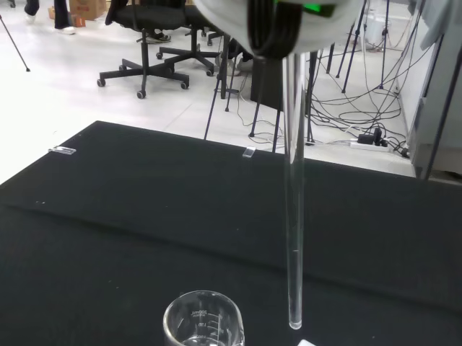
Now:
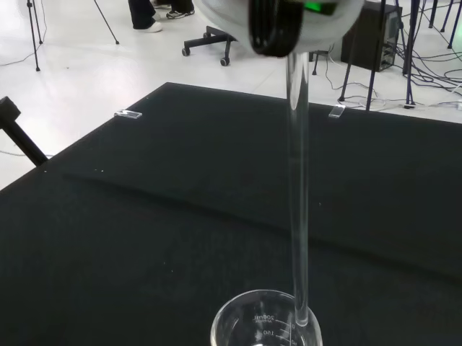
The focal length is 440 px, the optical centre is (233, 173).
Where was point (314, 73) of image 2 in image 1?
[226, 110]
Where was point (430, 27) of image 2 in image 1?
[327, 72]
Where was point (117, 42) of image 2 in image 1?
[27, 70]
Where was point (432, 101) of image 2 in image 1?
[329, 139]
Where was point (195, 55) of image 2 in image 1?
[110, 87]
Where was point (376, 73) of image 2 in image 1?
[281, 113]
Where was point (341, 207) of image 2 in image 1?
[254, 231]
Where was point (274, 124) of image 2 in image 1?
[198, 161]
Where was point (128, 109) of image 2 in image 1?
[61, 145]
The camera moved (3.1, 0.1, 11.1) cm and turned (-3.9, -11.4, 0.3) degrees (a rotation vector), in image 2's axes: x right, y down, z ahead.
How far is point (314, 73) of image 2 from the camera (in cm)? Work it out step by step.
Same point in image 1: (226, 110)
Lens distortion: small
Corrected for the turn = (226, 110) rotated by (3.9, 11.4, -0.3) degrees = (315, 77)
Disparity in y = 77 - 73 = 4 px, too small to triangulate
Depth ≈ 289.1 cm
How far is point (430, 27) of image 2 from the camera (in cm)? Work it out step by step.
Same point in image 1: (327, 72)
Lens distortion: small
Corrected for the turn = (327, 72) rotated by (3.9, 11.4, -0.3) degrees = (426, 31)
Disparity in x = 426 - 430 = -4 px, too small to triangulate
Depth ≈ 350.2 cm
